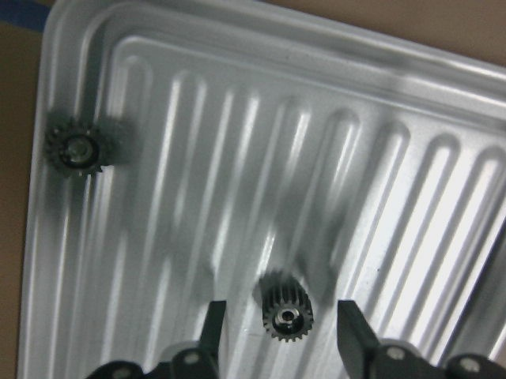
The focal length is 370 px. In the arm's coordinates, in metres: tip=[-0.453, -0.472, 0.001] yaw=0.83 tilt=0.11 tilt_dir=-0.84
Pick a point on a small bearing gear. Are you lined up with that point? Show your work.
Small bearing gear: pixel (284, 313)
Where the gripper would land: (281, 321)
Offset right in the image: about 0.001 m
Offset up in the image: about 0.005 m
Image right, in the arm's axes = (cos(yaw), sin(yaw)) = (cos(0.83), sin(0.83)) = (0.675, 0.738)
Image up, in the arm's axes = (-sin(yaw), cos(yaw)) = (-0.738, 0.675)
Move = offset right * image right + offset up * image up = 0.001 * (0.675, 0.738) + 0.005 * (-0.738, 0.675) = (-0.003, 0.004) m
Target = tip + move = (-0.453, -0.472) + (-0.003, 0.004) = (-0.456, -0.468) m
Length of the move = sqrt((-0.003)^2 + 0.004^2) = 0.005 m
Lined up (within 0.02 m)? 0.005 < 0.02, so yes
